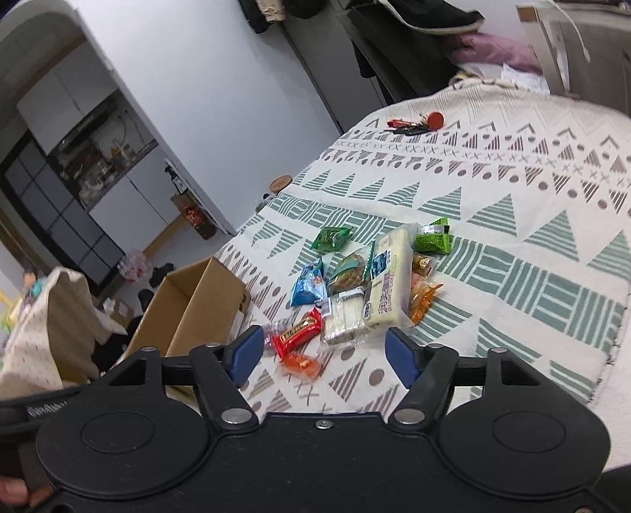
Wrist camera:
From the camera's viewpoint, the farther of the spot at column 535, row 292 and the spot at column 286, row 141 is the spot at column 286, row 141.
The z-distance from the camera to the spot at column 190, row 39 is 42.9 in.
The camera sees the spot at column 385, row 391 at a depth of 9.8 in.
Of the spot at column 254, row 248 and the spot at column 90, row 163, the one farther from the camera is the spot at column 90, row 163.
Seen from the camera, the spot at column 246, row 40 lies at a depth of 49.8 in.
